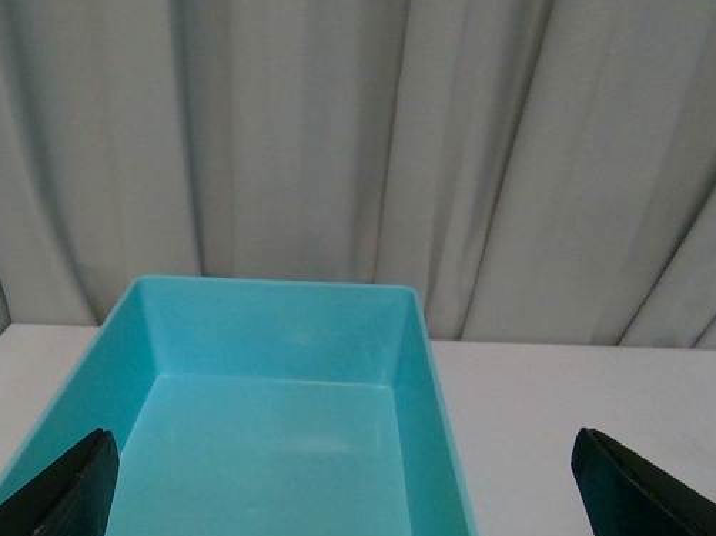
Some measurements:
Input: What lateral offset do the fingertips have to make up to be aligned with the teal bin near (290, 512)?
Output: Left by 0.5 cm.
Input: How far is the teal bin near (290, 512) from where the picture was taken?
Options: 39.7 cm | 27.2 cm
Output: 39.7 cm
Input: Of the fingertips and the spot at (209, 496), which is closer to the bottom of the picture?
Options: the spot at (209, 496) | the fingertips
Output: the spot at (209, 496)
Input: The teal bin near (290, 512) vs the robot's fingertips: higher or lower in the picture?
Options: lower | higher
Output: lower
